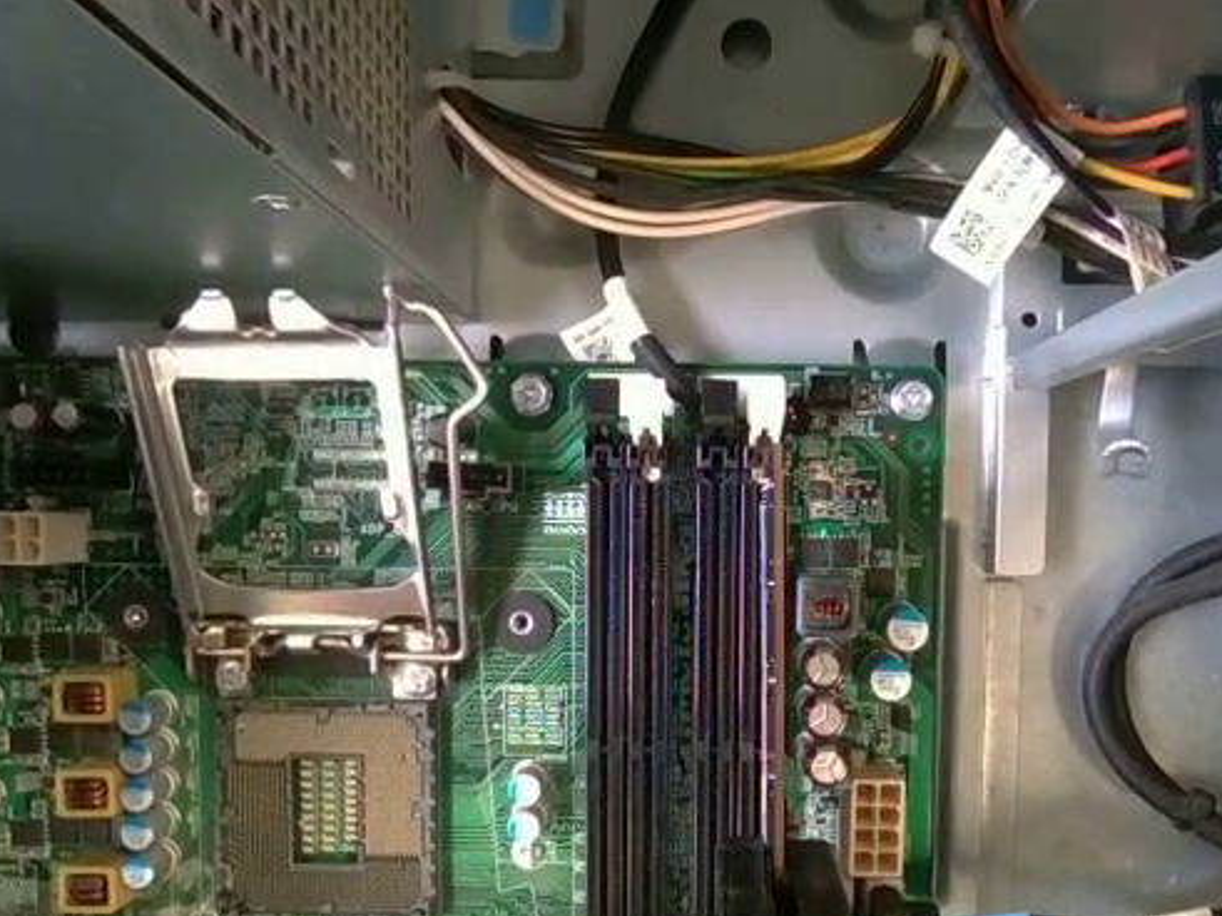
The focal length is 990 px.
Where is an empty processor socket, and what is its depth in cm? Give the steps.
Pixel: (329, 807)
Edges: (328, 705), (328, 912)
Size in pixels = 912 − 705 = 207 px
Actual size ≈ 4.1 cm
Distance = focal length × actual size ÷ size in pixels = 990 × 4.1 ÷ 207 = 19.6 cm
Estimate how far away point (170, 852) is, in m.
0.19
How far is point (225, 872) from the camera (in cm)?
19.0
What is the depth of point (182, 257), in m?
0.14
